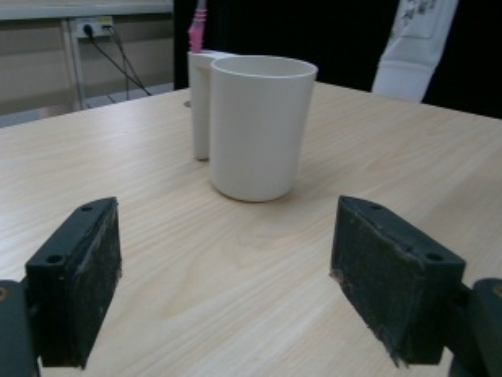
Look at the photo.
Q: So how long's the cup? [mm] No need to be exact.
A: approx. 118 millimetres
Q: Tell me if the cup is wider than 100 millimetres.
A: no
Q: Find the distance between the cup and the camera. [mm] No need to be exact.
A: approx. 242 millimetres
